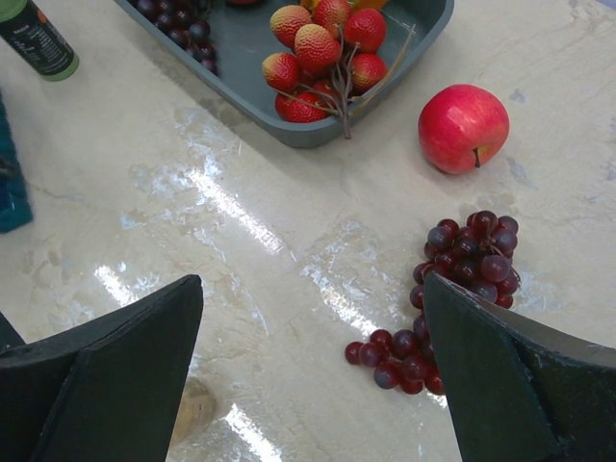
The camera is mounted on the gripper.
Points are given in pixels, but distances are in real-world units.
Question: How far would I have to move to get from the spot at (59,349) to the spot at (342,382) in a straight line? Tell me briefly.
Answer: Roughly 28.3 cm in a straight line.

Question: Which of the spot at (502,291) and the spot at (538,274) is at the greater distance from the camera? Tell me briefly.
Answer: Looks like the spot at (538,274).

Question: Check whether the distance from the camera to the spot at (59,349) is below 10 cm. Reply YES or NO.
Answer: YES

Question: I'd like to know how much farther the spot at (256,219) is than the spot at (225,431) from where the camera is. Tell me briefly.
Answer: 6.0 cm more distance.

Question: Estimate depth: the spot at (342,382). Tell me briefly.
Answer: Around 32.6 cm.

Question: depth from camera for the spot at (353,157)
Answer in a sentence.
Answer: Its depth is about 39.6 cm.

